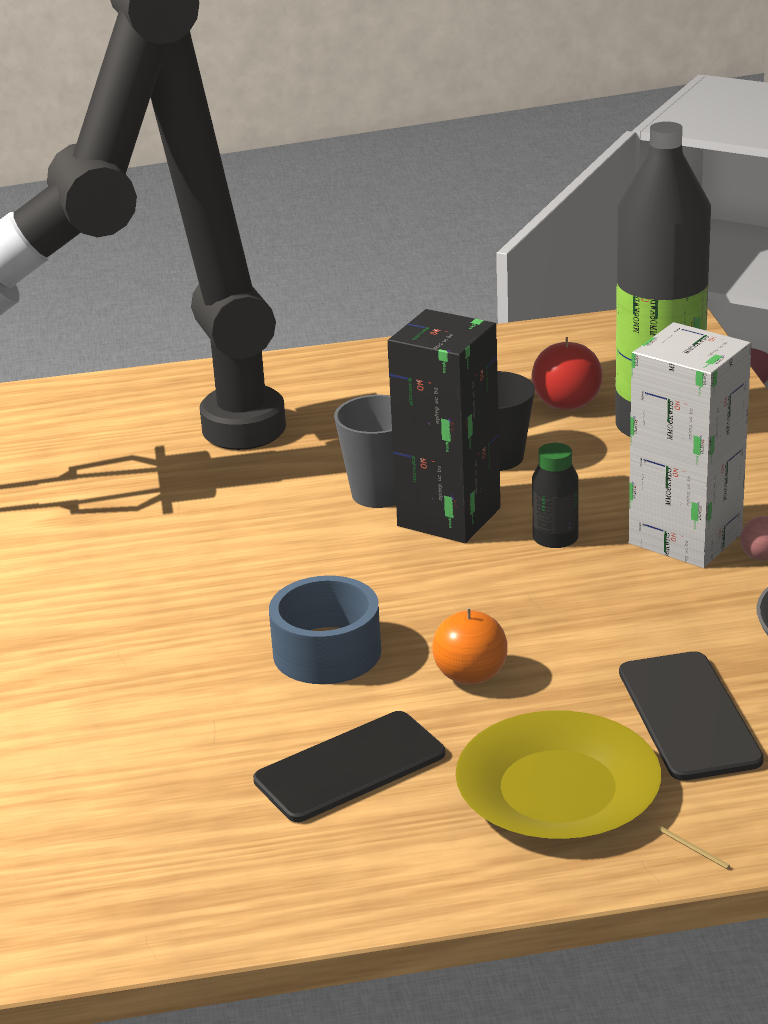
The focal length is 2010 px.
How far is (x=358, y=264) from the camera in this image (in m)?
4.611

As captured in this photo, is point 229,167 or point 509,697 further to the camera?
point 229,167

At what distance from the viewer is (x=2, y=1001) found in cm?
137.1

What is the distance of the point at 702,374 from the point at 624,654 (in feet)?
0.804

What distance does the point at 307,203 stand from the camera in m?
4.942

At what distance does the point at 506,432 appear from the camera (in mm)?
1930

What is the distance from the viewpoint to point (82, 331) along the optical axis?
4.377 m

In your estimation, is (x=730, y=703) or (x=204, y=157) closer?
(x=730, y=703)

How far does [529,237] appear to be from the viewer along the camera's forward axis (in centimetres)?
247.6

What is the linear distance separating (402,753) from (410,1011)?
1109mm

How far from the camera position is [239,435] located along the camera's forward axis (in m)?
2.009

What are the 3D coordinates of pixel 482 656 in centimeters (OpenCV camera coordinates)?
(8.0, 11.7, 162.5)

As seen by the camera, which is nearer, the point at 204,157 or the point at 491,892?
the point at 491,892

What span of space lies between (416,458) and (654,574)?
0.783 feet

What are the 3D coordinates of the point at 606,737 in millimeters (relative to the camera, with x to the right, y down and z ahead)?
(174, 176, 1568)

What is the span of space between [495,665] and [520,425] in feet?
1.203

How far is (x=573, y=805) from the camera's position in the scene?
1.513 metres

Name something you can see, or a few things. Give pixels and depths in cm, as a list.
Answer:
- box (445, 424): 179.2 cm
- phone (690, 716): 159.3 cm
